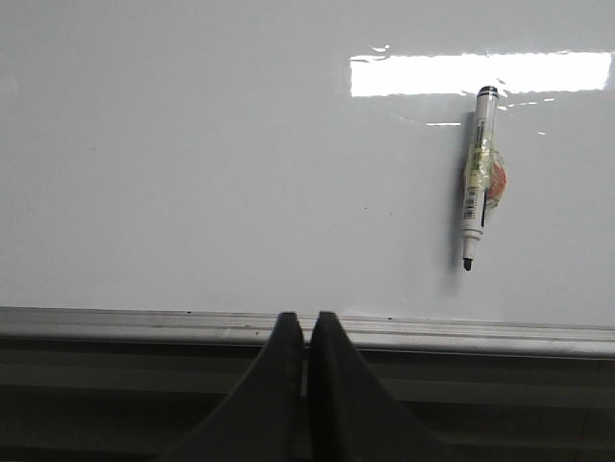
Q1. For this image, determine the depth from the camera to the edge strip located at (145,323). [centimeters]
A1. about 32.4 centimeters

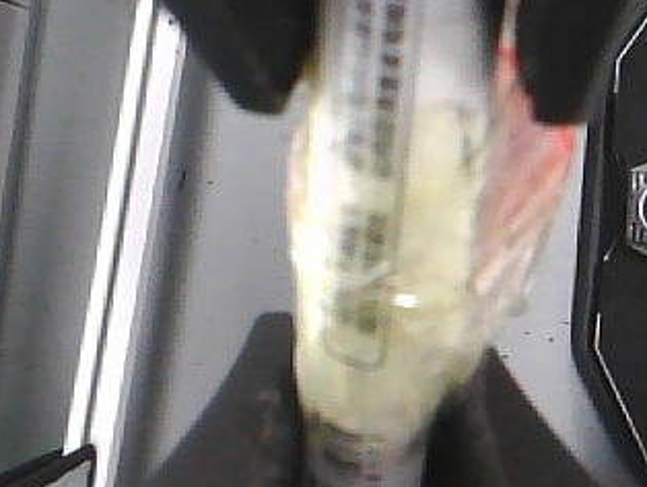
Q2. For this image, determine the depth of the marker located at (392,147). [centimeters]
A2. about 7.7 centimeters

